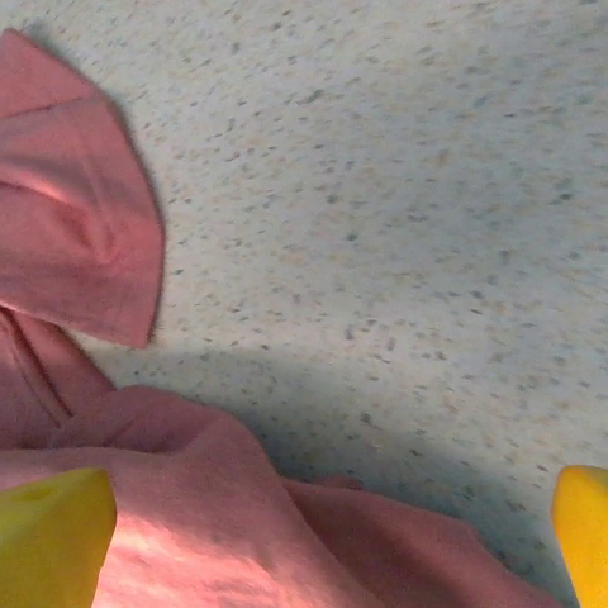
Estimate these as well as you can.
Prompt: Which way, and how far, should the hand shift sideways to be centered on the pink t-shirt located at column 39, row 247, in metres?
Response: 0.13 metres to the left

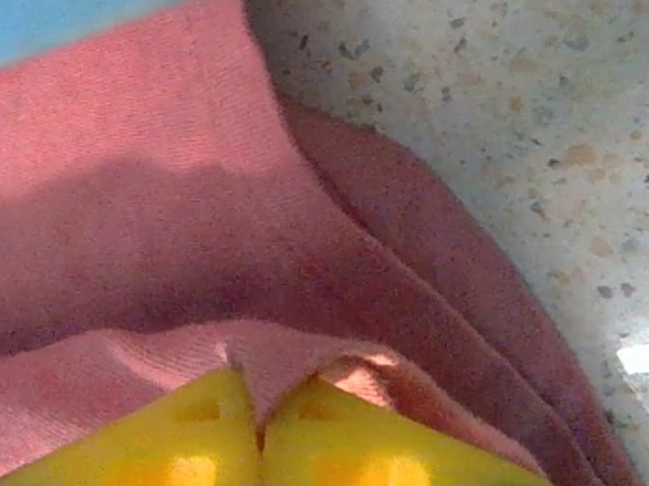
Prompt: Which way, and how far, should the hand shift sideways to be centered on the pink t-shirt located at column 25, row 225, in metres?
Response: 0.06 metres to the left

